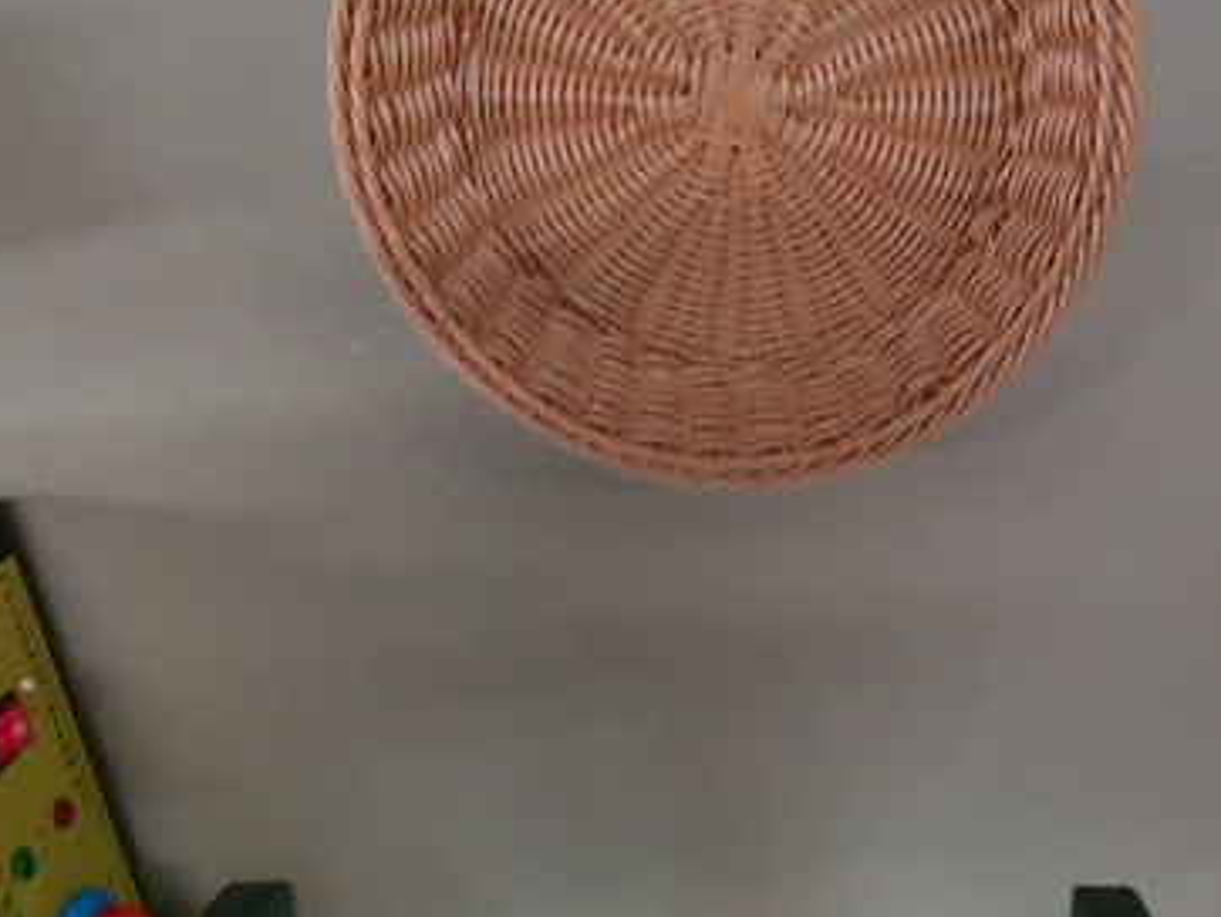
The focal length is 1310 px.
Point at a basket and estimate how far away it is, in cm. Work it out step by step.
Position in the image: (740, 32)
Endpoints: (332, 72), (1138, 72)
Span in the image = 1138 − 332 = 806 px
Physical span ≈ 28.7 cm
Distance from the camera = focal length × physical span / span in the image = 1310 × 28.7 / 806 = 46.6 cm
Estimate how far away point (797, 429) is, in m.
0.54
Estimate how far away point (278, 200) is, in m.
0.54
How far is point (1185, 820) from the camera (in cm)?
66.9
